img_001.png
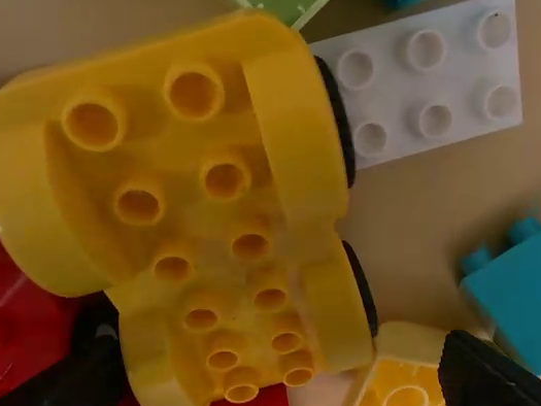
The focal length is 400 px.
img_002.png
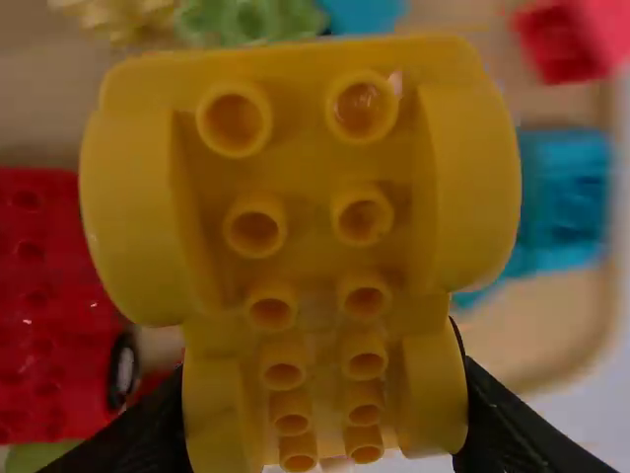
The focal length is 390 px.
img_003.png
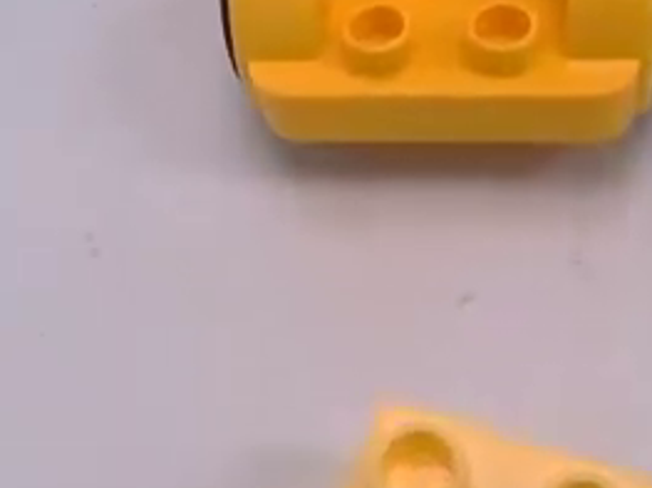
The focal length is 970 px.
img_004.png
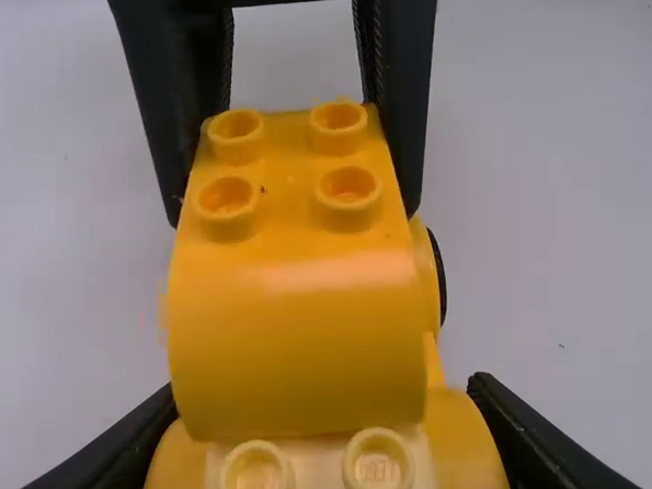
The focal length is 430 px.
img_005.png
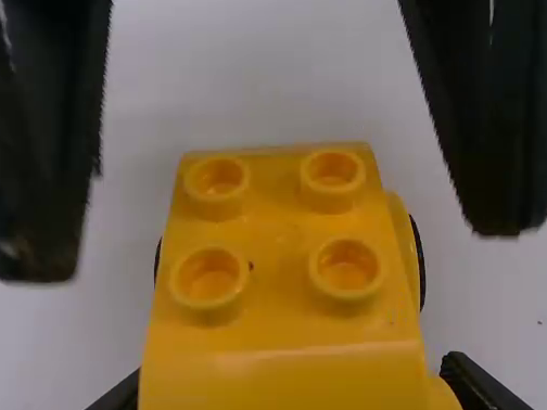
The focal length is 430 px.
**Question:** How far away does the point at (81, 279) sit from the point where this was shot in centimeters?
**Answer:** 13 cm.

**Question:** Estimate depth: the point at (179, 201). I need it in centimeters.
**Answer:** 7 cm.

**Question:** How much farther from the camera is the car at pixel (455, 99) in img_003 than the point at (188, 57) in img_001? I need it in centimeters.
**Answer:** 6 cm.

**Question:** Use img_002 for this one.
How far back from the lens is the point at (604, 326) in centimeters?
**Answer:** 19 cm.

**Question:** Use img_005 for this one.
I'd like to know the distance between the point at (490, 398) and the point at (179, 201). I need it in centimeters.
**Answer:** 6 cm.

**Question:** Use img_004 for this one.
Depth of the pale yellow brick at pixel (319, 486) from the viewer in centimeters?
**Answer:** 6 cm.

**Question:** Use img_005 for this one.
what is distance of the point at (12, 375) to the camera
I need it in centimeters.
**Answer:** 11 cm.

